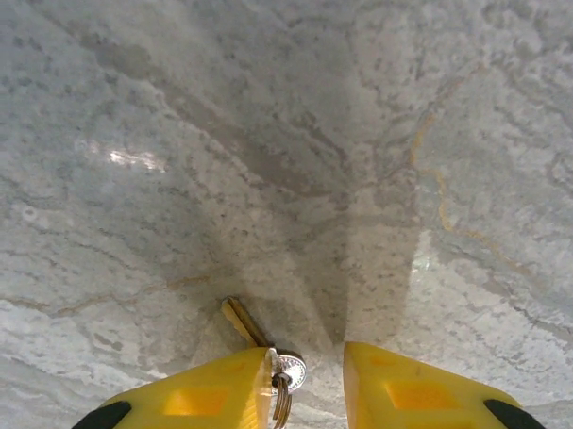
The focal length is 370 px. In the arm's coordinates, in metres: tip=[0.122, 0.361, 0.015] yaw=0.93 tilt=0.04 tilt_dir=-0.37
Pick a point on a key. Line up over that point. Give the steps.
Key: pixel (246, 322)
Where the gripper would land: (307, 360)
Gap right in the image ≈ -0.014 m
Gap up in the image ≈ 0.013 m
Image right, in the arm's axes = (cos(yaw), sin(yaw)) = (cos(0.93), sin(0.93)) = (0.598, 0.802)
Image up, in the arm's axes = (-sin(yaw), cos(yaw)) = (-0.802, 0.598)
Move = gap right × image right + gap up × image up = -0.014 × (0.598, 0.802) + 0.013 × (-0.802, 0.598) = (-0.019, -0.003) m
Goal = tip + move = (0.122, 0.361) + (-0.019, -0.003) = (0.103, 0.358) m
Length of the move = √((-0.019)² + (-0.003)²) = 0.019 m
Already lined up (within 0.02 m)? 0.019 < 0.02, so yes
